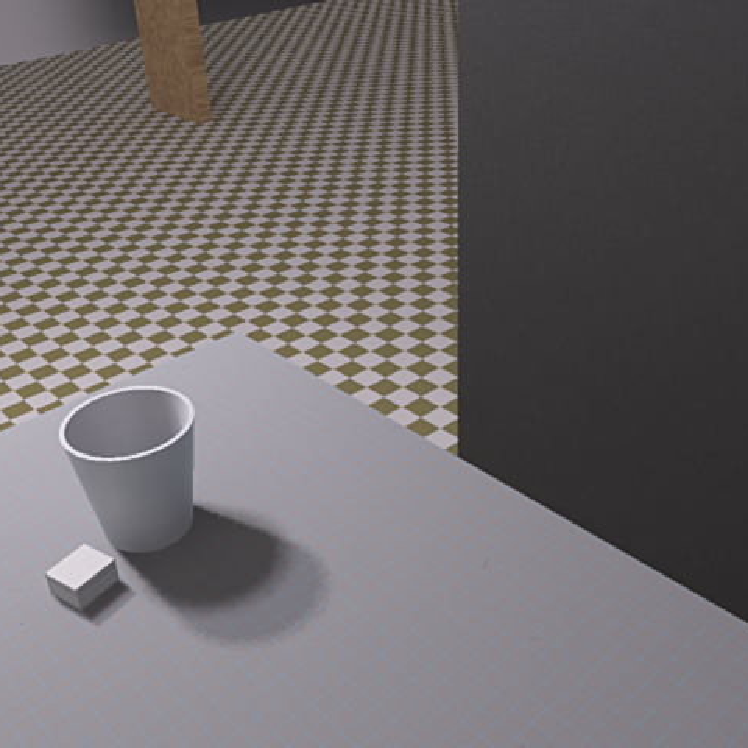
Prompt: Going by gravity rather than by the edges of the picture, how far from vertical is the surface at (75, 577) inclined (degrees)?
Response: 89

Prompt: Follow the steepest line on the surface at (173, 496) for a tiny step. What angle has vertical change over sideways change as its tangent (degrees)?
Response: 81

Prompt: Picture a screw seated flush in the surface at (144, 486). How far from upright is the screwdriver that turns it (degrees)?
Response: 81

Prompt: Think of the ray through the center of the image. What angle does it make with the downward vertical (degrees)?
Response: 59

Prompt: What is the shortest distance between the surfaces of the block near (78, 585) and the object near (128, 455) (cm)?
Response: 1.7

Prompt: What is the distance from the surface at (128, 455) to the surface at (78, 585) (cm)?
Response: 10.7

